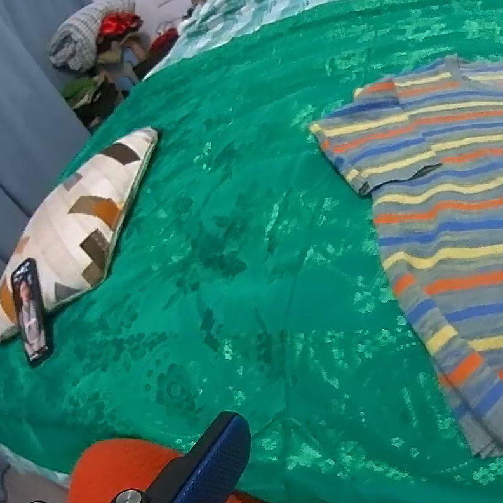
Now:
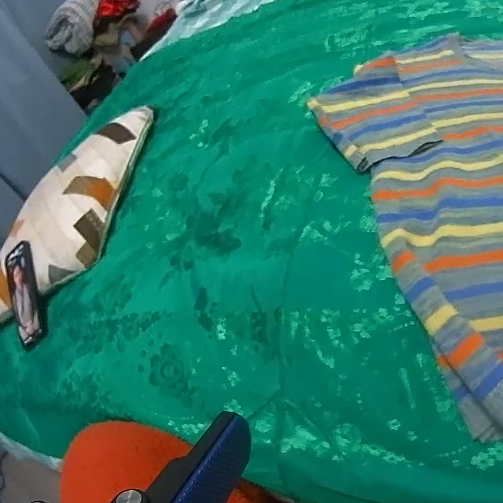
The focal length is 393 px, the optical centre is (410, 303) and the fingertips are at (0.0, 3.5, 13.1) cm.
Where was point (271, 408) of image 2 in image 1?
[276, 427]
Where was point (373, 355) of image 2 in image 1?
[375, 375]
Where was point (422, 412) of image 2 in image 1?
[424, 429]
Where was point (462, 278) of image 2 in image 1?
[461, 300]
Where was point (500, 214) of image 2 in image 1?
[497, 237]
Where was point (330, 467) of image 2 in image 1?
[334, 483]
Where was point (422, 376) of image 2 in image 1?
[424, 395]
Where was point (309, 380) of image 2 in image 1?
[313, 399]
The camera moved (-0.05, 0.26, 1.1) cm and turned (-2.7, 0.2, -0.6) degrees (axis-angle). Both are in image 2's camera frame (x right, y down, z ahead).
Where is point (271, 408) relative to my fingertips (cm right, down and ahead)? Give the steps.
Match in image 1: (276, 427)
Lens distortion: too large to triangulate
Estimated depth ≈ 32.1 cm
Right of the camera ≈ -12.2 cm
Down from the camera ≈ 9.2 cm
Offset = (right, down, depth) − fingertips = (-12.2, 9.2, 32.1) − (0.0, 3.5, 13.1) = (-12.2, 5.7, 19.0) cm
Is that point where the fingertips would close? no
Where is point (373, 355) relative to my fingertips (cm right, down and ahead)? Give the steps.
Match in image 1: (375, 375)
Lens distortion: small
Without the rotation = (375, 375) rotated by (2.7, -0.2, 0.6) degrees = (373, 356)
Shift in y = 356 − 355 = 1 px, too small to triangulate
Estimated depth ≈ 32.5 cm
Right of the camera = (x − centre x) × depth / focal length = (373 − 410) × 32.5 / 393 = -3.1 cm
Down from the camera = (y − centre y) × depth / focal length = (355 − 303) × 32.5 / 393 = 4.3 cm
Offset = (right, down, depth) − fingertips = (-3.1, 4.3, 32.5) − (0.0, 3.5, 13.1) = (-3.1, 0.8, 19.4) cm
Is that point where the fingertips would close? no
